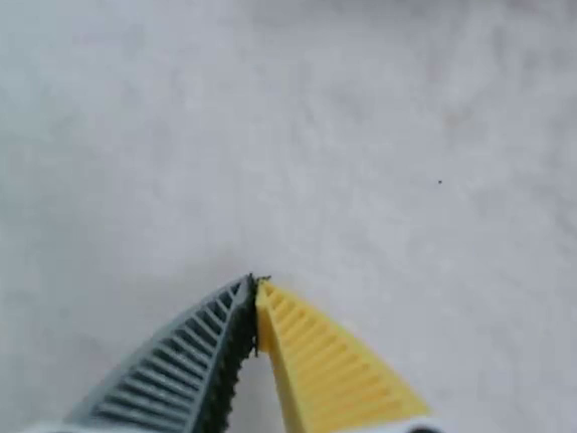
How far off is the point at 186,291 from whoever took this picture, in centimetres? approx. 15.4 cm
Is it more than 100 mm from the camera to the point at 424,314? yep
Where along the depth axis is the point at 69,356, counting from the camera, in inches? approx. 6.2 in
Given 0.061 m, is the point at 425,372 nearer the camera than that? nope
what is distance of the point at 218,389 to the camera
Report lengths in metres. approx. 0.093 m
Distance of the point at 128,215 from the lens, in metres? approx. 0.163 m
